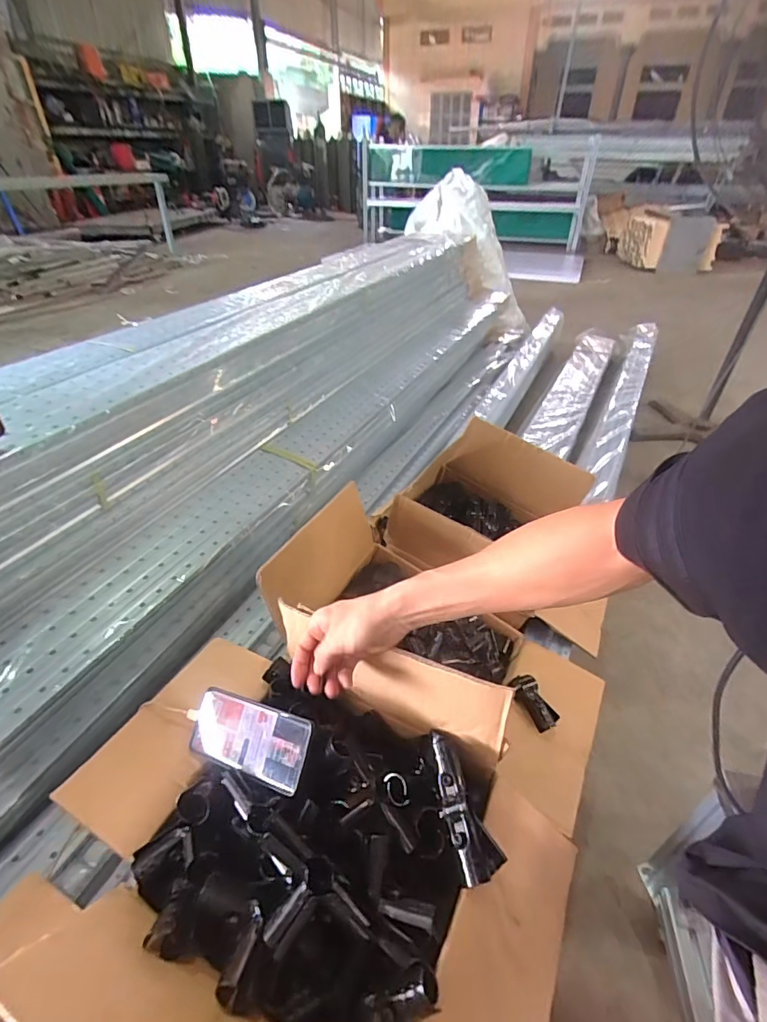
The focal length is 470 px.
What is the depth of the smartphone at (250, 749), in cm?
55.6
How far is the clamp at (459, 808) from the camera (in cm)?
51.7
